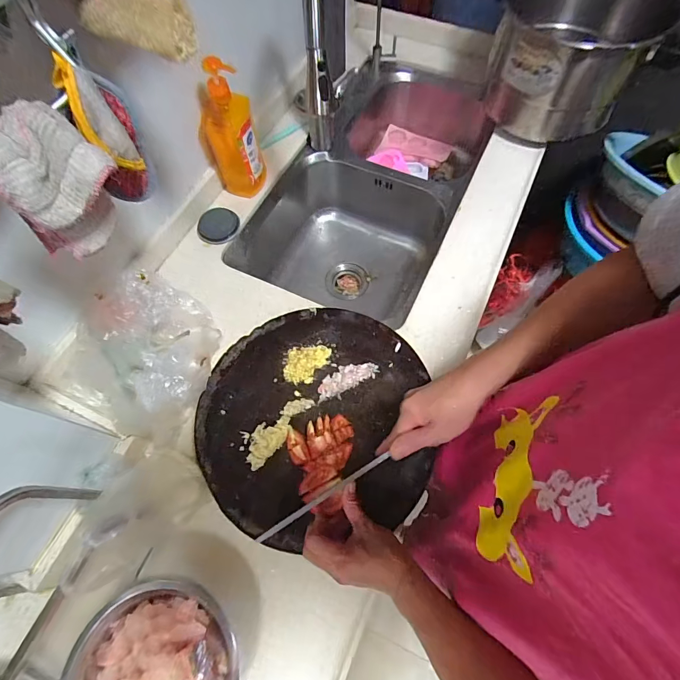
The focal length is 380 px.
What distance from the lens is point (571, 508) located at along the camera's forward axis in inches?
9.50

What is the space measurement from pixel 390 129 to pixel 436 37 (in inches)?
9.54

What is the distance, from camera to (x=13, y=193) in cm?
32.9

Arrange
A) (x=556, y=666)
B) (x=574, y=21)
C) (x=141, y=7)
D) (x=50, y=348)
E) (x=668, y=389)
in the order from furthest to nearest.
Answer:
(x=574, y=21) > (x=50, y=348) > (x=141, y=7) > (x=556, y=666) > (x=668, y=389)

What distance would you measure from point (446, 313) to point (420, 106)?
0.74 metres

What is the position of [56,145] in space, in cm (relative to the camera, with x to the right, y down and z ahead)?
(-25.1, -17.2, 33.4)

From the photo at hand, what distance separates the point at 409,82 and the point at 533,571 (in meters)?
1.17

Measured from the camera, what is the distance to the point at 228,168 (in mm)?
772

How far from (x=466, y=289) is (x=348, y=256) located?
410 mm

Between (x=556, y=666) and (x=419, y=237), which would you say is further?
(x=419, y=237)

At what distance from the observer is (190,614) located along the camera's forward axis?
19.33 inches

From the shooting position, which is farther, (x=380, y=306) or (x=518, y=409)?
(x=380, y=306)

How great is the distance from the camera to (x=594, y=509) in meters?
0.22

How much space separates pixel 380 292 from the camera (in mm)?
981

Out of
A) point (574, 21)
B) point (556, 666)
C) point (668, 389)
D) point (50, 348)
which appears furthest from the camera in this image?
point (574, 21)

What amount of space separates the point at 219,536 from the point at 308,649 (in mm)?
189

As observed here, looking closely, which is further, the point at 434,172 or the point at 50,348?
the point at 434,172

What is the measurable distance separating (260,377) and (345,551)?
0.28 m

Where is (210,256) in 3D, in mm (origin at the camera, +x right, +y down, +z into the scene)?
(-259, -168, 755)

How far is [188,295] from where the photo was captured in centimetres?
67.4

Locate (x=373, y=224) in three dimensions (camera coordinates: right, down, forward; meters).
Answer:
(0.089, -0.309, 1.012)

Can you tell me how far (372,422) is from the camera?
574 millimetres

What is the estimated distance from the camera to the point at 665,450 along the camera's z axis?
19.1 centimetres
